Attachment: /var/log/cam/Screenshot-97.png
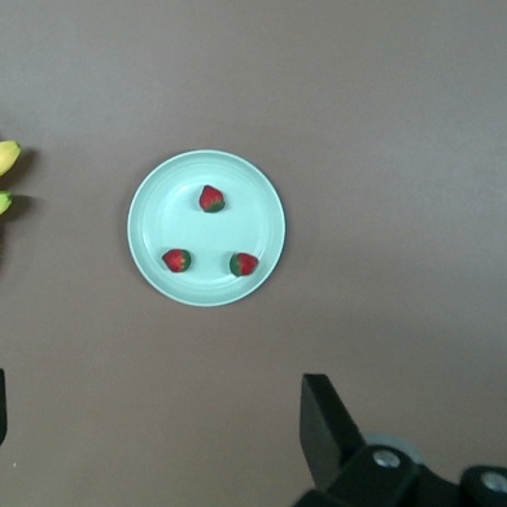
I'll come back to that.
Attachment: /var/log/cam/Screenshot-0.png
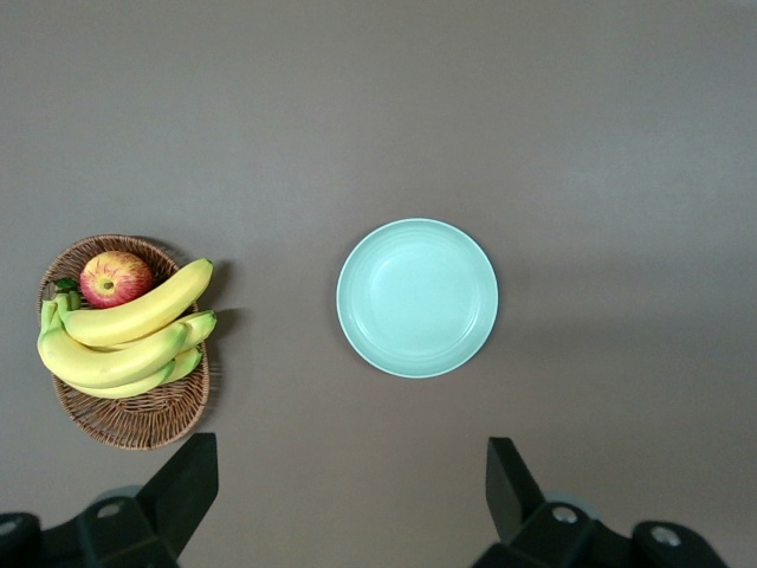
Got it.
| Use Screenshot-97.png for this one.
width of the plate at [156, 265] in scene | 202 mm |
